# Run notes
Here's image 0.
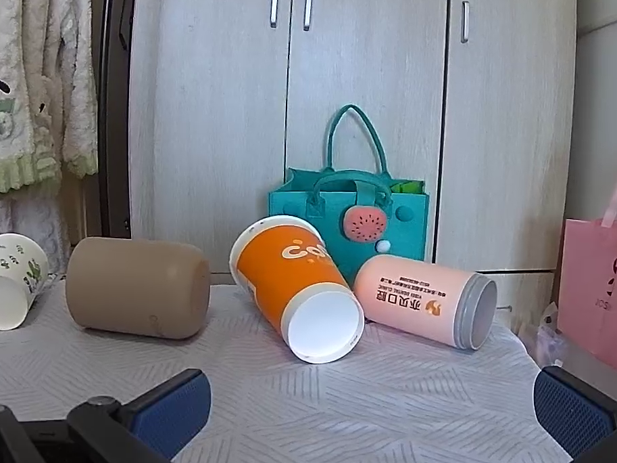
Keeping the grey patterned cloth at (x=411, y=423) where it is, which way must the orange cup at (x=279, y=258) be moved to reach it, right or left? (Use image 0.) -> right
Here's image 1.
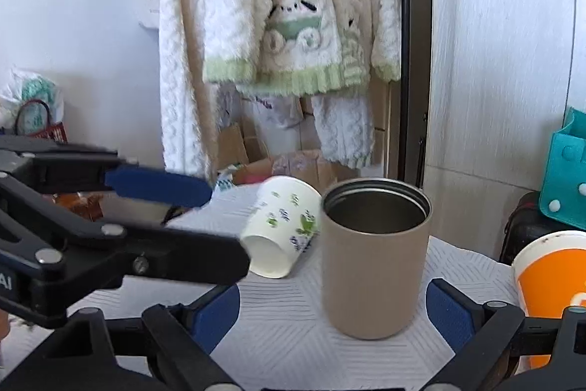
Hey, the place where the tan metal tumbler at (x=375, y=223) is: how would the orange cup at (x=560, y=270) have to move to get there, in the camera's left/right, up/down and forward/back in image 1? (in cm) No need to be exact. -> 13cm to the left, 3cm up, 4cm forward
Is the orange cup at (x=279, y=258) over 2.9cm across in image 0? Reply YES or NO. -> YES
